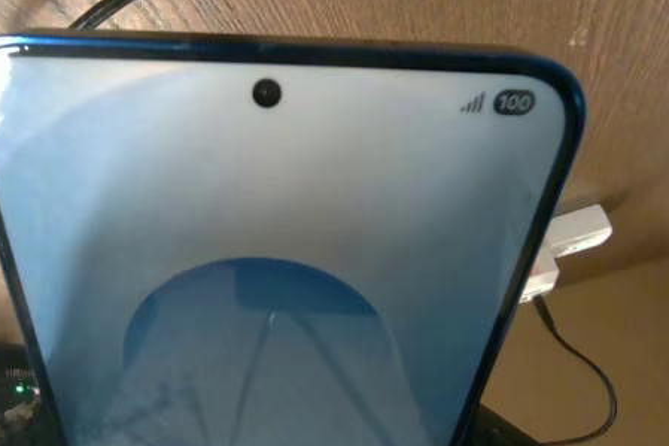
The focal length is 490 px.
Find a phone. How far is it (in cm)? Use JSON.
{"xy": [271, 200], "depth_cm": 6.5}
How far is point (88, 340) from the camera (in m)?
0.078
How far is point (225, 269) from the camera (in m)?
0.071
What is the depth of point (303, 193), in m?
0.064
